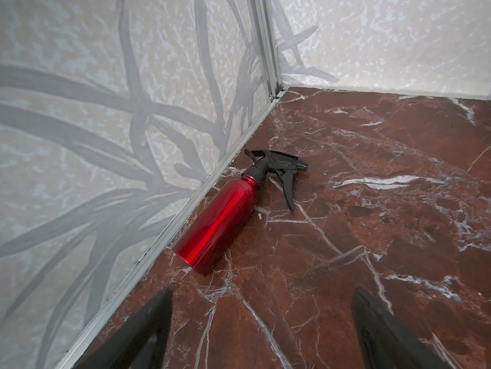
**Question:** Should the end effector go left or right so it's aligned with the spray bottle near [219, 220]? Use a full sentence.
**Answer:** To grasp the spray bottle near [219, 220], the jaws have to slide left.

**Question:** How far does the spray bottle near [219, 220] lie from the point of view of this shot? [m] Use a full sentence.
**Answer:** From the lens, the spray bottle near [219, 220] is about 0.234 meters away.

